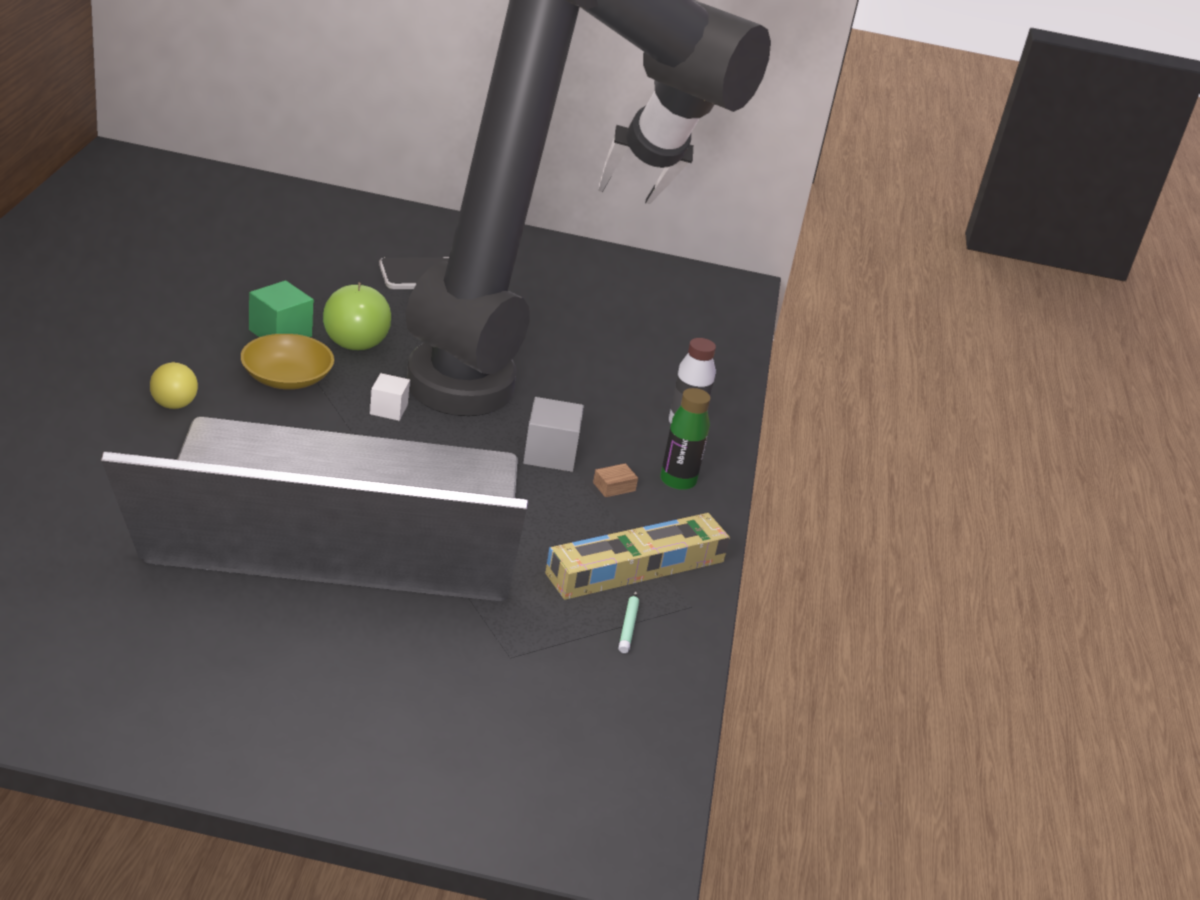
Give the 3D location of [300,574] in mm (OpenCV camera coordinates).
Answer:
(-289, 120, 1443)

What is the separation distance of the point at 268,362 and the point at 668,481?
1.607 feet

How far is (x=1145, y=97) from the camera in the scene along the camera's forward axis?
13.252 feet

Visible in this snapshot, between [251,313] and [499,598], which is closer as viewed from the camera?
[499,598]

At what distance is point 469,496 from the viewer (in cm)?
126.7

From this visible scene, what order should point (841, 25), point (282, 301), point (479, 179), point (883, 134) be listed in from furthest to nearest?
1. point (883, 134)
2. point (841, 25)
3. point (282, 301)
4. point (479, 179)

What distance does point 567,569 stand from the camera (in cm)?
147.0

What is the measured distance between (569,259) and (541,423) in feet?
1.66

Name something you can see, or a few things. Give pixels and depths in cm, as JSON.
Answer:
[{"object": "box", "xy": [636, 555], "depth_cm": 150.4}, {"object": "laptop", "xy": [326, 509], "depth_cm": 130.0}]

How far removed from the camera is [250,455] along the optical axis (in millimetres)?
1584

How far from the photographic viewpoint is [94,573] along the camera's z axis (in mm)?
1419

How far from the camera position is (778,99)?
1.99 metres

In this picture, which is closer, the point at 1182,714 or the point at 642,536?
the point at 642,536

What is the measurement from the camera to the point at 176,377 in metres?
1.62

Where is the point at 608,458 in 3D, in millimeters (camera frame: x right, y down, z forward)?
(10, 10, 1699)

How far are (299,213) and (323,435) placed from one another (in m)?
0.55

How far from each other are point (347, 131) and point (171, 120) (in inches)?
10.32

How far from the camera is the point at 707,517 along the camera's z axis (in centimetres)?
157.4
